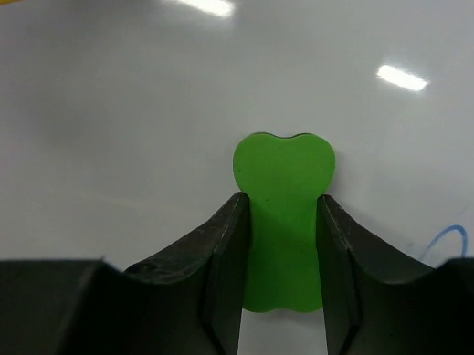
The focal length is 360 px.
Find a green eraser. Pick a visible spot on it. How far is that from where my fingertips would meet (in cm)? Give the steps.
Where the fingertips would meet: pixel (276, 197), depth ≈ 14.9 cm
Green eraser: pixel (284, 173), depth ≈ 13.3 cm
Ahead = object depth - fingertip depth = 13.3 - 14.9 = -1.6 cm
Right of the fingertips ≈ 0.3 cm
Down from the fingertips ≈ -1.1 cm
Straight-line distance = √(ahead² + right² + down²) = √((-1.6)² + 0.3² + (-1.1)²) = 2.0 cm
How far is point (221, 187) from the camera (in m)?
0.15
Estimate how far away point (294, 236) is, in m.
0.13
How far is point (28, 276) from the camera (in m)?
0.03
